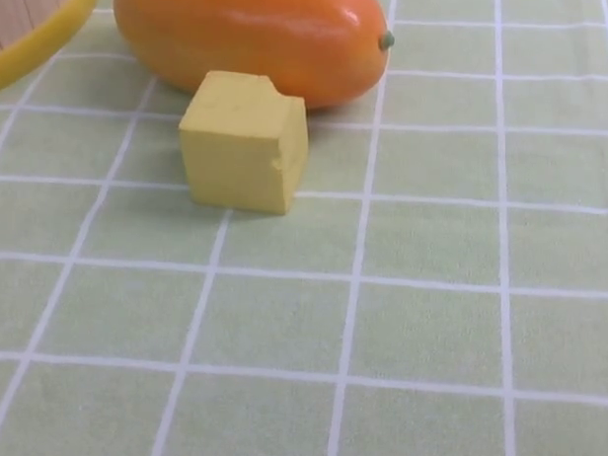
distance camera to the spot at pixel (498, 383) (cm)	25.7
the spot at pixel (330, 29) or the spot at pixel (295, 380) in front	spot at pixel (295, 380)
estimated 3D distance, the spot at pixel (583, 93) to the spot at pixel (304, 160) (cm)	11.7
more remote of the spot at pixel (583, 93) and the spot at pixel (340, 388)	spot at pixel (583, 93)
